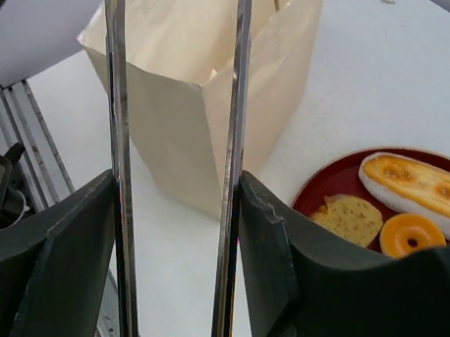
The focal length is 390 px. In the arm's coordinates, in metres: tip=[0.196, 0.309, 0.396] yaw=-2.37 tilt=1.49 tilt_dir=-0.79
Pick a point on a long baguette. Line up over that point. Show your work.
Long baguette: at (434, 190)
Where the gripper would land: (241, 327)
Offset right in the picture ≈ 0.246 m
Offset up in the picture ≈ 0.138 m
Picture right, in the arm's axes = (cos(yaw), sin(yaw)) = (cos(-2.37), sin(-2.37)) = (-0.717, -0.697)
Picture up, in the arm's axes = (-sin(yaw), cos(yaw)) = (0.697, -0.717)
Move = offset right × picture right + offset up × picture up = 0.246 × (-0.717, -0.697) + 0.138 × (0.697, -0.717) = (-0.080, -0.270) m
Target = tip + move = (0.196, 0.309) + (-0.080, -0.270) = (0.116, 0.039) m
Length of the move = √((-0.080)² + (-0.270)²) = 0.282 m
Already lined up (within 0.02 m)? 0.282 ≥ 0.02, so no
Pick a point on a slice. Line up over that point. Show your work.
Slice: at (349, 217)
Where the gripper would land: (241, 327)
Offset right in the picture ≈ 0.145 m
Offset up in the picture ≈ 0.119 m
Picture right, in the arm's axes = (cos(yaw), sin(yaw)) = (cos(-2.37), sin(-2.37)) = (-0.717, -0.697)
Picture up, in the arm's axes = (-sin(yaw), cos(yaw)) = (0.697, -0.717)
Move = offset right × picture right + offset up × picture up = 0.145 × (-0.717, -0.697) + 0.119 × (0.697, -0.717) = (-0.021, -0.186) m
Target = tip + move = (0.196, 0.309) + (-0.021, -0.186) = (0.175, 0.123) m
Length of the move = √((-0.021)² + (-0.186)²) = 0.187 m
Already lined up (within 0.02 m)? 0.187 ≥ 0.02, so no
